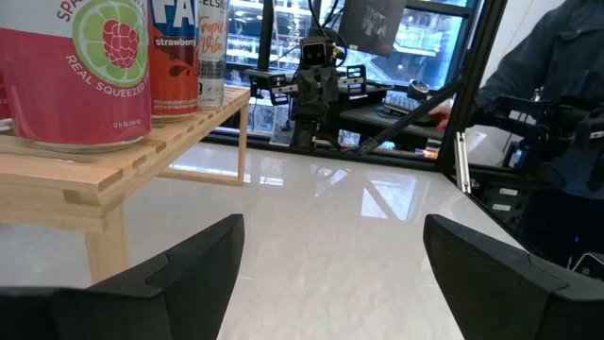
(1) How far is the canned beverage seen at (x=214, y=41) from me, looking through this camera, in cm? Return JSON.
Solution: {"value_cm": 28.7}
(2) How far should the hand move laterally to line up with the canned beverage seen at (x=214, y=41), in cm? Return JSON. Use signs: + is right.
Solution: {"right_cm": -9.6}
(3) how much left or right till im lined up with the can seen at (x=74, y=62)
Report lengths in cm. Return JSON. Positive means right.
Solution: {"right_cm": -12.0}
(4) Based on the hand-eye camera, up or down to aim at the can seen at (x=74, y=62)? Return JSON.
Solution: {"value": "up"}
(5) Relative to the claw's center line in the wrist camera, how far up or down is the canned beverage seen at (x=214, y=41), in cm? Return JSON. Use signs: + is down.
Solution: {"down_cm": -7.5}
